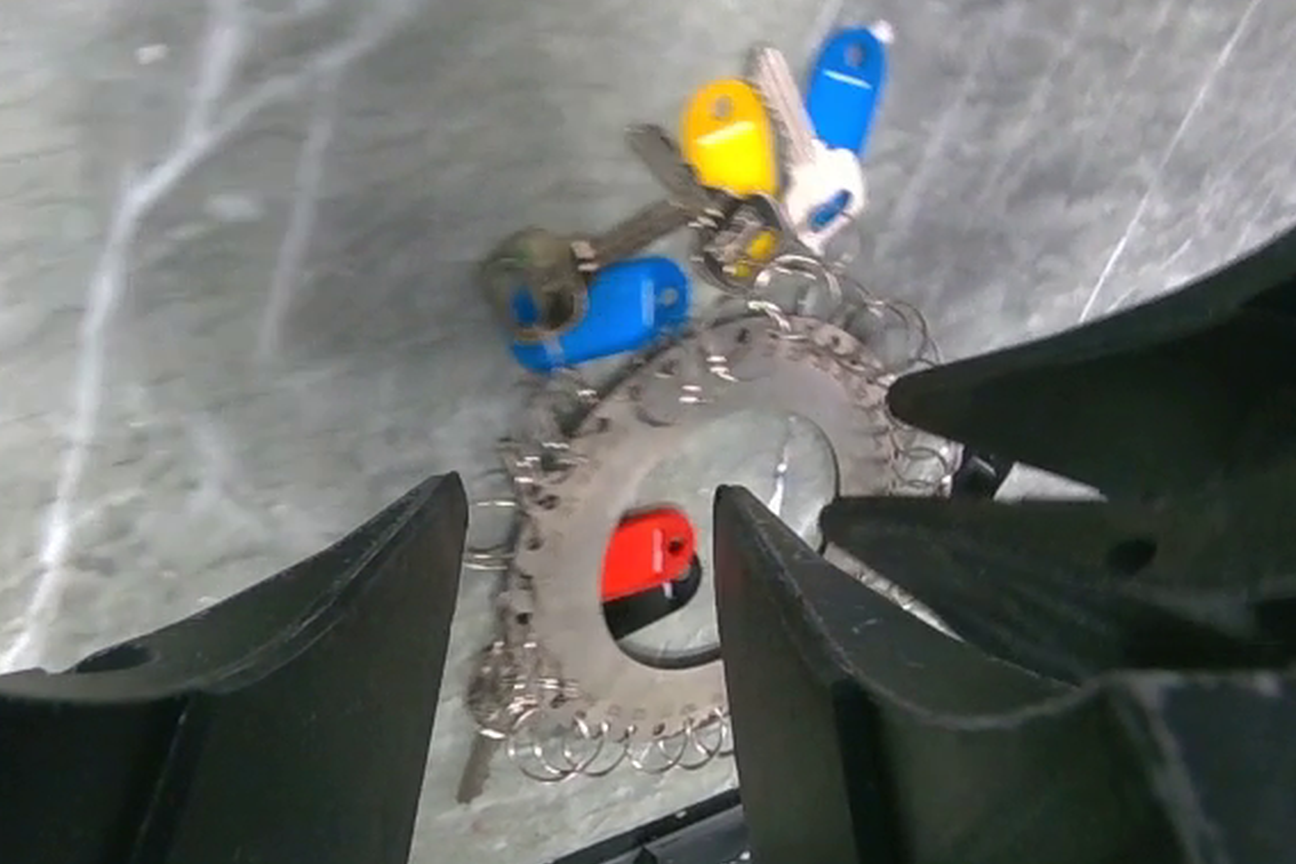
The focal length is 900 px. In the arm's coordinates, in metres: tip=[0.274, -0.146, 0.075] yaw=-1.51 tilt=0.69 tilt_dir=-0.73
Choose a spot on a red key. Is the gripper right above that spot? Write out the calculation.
Red key: pixel (648, 558)
Spot straight below the gripper: (449, 368)
Offset right in the picture ≈ 0.051 m
Offset up in the picture ≈ -0.066 m
Picture right, in the arm's axes = (cos(yaw), sin(yaw)) = (cos(-1.51), sin(-1.51)) = (0.061, -0.998)
Picture up, in the arm's axes = (-sin(yaw), cos(yaw)) = (0.998, 0.061)
Move = offset right × picture right + offset up × picture up = 0.051 × (0.061, -0.998) + (-0.066) × (0.998, 0.061) = (-0.063, -0.055) m
Target = tip + move = (0.274, -0.146) + (-0.063, -0.055) = (0.211, -0.201) m
Length of the move = √((-0.063)² + (-0.055)²) = 0.084 m
Lined up (within 0.02 m)? 0.084 ≥ 0.02, so no
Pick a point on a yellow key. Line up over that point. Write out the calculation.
Yellow key: pixel (728, 136)
Spot straight below the gripper: (449, 368)
Offset right in the picture ≈ 0.070 m
Offset up in the picture ≈ 0.047 m
Picture right, in the arm's axes = (cos(yaw), sin(yaw)) = (cos(-1.51), sin(-1.51)) = (0.061, -0.998)
Picture up, in the arm's axes = (-sin(yaw), cos(yaw)) = (0.998, 0.061)
Move = offset right × picture right + offset up × picture up = 0.070 × (0.061, -0.998) + 0.047 × (0.998, 0.061) = (0.051, -0.067) m
Target = tip + move = (0.274, -0.146) + (0.051, -0.067) = (0.325, -0.213) m
Length of the move = √(0.051² + (-0.067)²) = 0.084 m
Already lined up (within 0.02 m)? 0.084 ≥ 0.02, so no
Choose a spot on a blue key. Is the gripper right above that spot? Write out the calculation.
Blue key: pixel (613, 307)
Spot straight below the gripper: (449, 368)
Offset right in the picture ≈ 0.040 m
Offset up in the picture ≈ 0.009 m
Picture right, in the arm's axes = (cos(yaw), sin(yaw)) = (cos(-1.51), sin(-1.51)) = (0.061, -0.998)
Picture up, in the arm's axes = (-sin(yaw), cos(yaw)) = (0.998, 0.061)
Move = offset right × picture right + offset up × picture up = 0.040 × (0.061, -0.998) + 0.009 × (0.998, 0.061) = (0.011, -0.039) m
Target = tip + move = (0.274, -0.146) + (0.011, -0.039) = (0.285, -0.185) m
Length of the move = √(0.011² + (-0.039)²) = 0.041 m
Lined up (within 0.02 m)? 0.041 ≥ 0.02, so no
